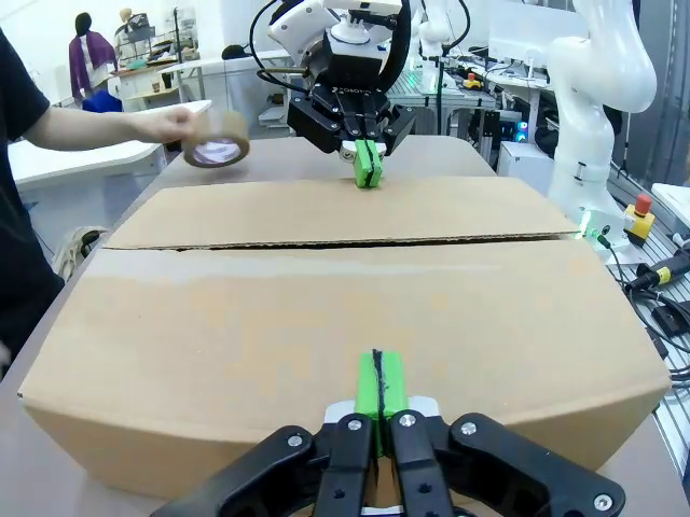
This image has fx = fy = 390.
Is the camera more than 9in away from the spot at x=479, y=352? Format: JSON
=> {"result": false}
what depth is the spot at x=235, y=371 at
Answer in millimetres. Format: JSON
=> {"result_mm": 159}
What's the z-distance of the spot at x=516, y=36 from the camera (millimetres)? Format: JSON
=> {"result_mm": 2275}
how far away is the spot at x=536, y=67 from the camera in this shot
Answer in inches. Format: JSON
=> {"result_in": 92.4}
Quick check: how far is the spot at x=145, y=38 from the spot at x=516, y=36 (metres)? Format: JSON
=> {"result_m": 4.577}
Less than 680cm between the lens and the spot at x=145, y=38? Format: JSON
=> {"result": true}
